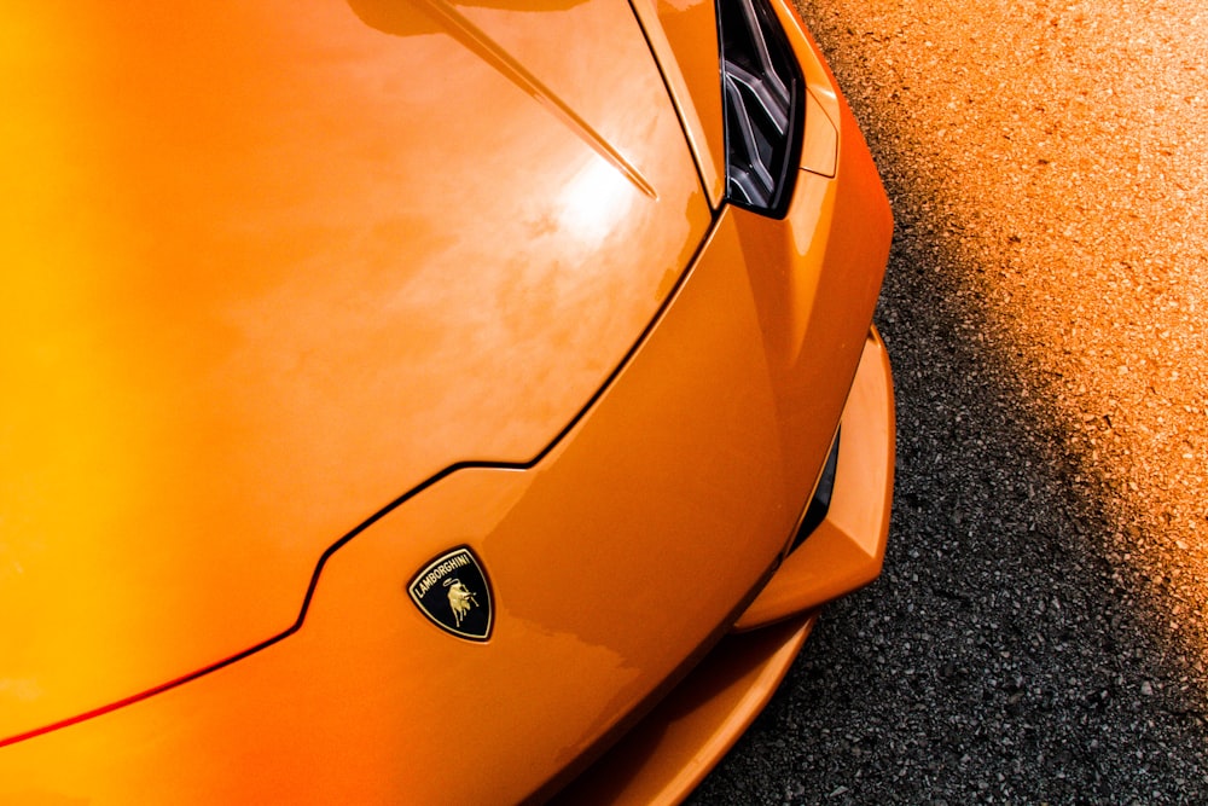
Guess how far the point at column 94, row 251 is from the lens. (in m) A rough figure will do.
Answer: 1.3 m
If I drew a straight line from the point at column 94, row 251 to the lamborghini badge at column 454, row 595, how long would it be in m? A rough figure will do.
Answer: 0.4 m
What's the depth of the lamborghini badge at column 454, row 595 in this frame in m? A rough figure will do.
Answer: 1.3 m
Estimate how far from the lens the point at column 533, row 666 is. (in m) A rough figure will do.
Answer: 1.3 m
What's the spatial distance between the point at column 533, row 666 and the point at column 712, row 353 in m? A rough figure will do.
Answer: 0.3 m
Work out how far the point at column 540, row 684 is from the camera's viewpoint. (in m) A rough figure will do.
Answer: 1.3 m
